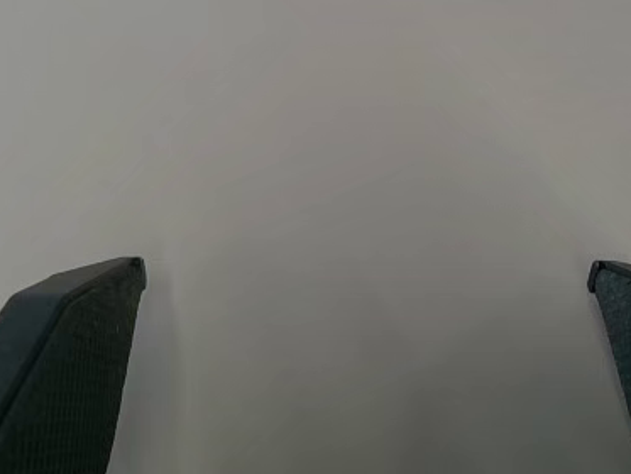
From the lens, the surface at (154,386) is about 9.9 cm away.
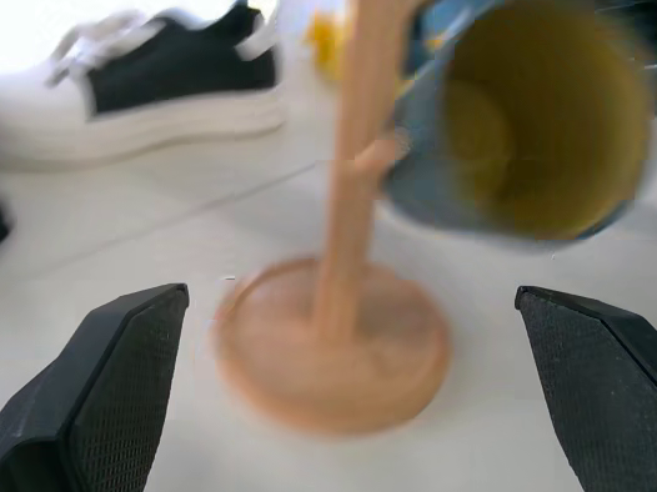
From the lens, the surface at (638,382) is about 6.7 cm away.
